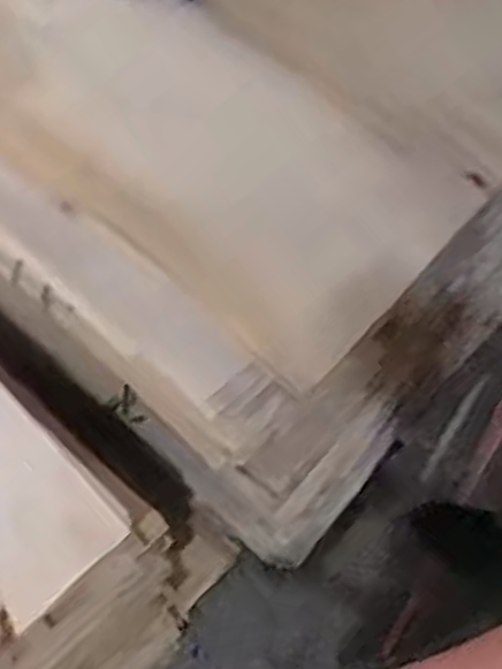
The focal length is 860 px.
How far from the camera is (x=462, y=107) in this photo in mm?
938

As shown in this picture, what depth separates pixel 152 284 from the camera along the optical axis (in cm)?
82.7

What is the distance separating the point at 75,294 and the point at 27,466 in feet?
0.63

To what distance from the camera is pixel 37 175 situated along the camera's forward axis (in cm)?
88.5

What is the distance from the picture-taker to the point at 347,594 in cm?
159.6

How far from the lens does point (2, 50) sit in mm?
947

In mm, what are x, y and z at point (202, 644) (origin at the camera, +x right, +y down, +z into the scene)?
(-89, 555, 1542)

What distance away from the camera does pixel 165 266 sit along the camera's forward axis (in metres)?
0.83

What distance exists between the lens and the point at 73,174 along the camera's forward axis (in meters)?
0.88

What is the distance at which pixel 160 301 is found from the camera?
2.686 ft

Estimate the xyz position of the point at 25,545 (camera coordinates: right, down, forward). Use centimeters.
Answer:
(-22.8, 21.3, 86.2)

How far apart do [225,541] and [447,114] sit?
2.612 ft

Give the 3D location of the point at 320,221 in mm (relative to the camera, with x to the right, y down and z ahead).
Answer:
(73, -120, 923)

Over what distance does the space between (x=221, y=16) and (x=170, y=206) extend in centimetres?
26.5

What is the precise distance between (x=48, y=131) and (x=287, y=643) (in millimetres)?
1052

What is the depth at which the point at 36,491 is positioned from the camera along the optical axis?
34.74 inches

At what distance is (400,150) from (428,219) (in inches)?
3.49

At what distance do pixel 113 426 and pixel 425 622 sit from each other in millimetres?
709
